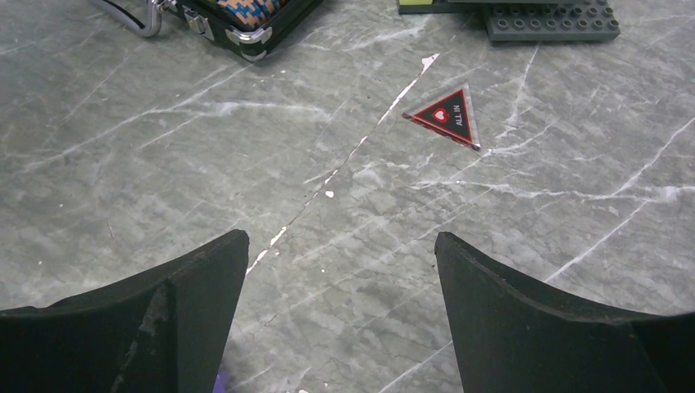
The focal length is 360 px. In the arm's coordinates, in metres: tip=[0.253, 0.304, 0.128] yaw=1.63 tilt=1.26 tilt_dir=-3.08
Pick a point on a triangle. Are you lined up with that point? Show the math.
Triangle: pixel (445, 116)
Going straight down, the gripper lands at: (345, 283)
Gap right in the image ≈ 0.086 m
Gap up in the image ≈ 0.142 m
Image right, in the arm's axes = (cos(yaw), sin(yaw)) = (cos(1.63), sin(1.63)) = (-0.059, 0.998)
Image up, in the arm's axes = (-sin(yaw), cos(yaw)) = (-0.998, -0.059)
Move = gap right * image right + gap up * image up = 0.086 * (-0.059, 0.998) + 0.142 * (-0.998, -0.059) = (-0.147, 0.077) m
Goal = tip + move = (0.253, 0.304) + (-0.147, 0.077) = (0.106, 0.381) m
Length of the move = sqrt((-0.147)^2 + 0.077^2) = 0.166 m
Lined up (within 0.02 m)? 0.166 >= 0.02, so no
